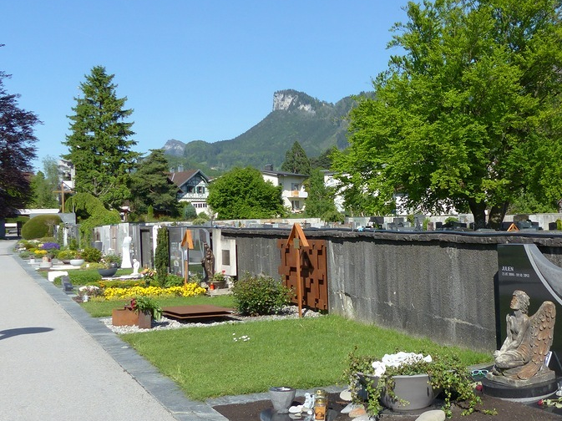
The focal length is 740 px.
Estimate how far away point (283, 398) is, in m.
7.29
